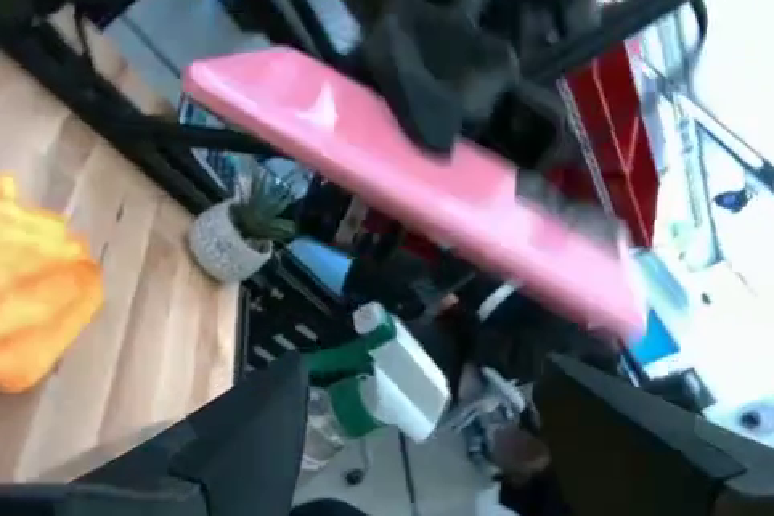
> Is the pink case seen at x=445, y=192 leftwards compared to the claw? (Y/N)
N.
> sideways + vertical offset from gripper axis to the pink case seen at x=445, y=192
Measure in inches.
Right 0.4 inches, up 1.1 inches.
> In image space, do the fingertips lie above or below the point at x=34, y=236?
Below.
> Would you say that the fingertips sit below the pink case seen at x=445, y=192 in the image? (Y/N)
Y.
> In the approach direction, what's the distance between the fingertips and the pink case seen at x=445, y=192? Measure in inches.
2.4 inches.
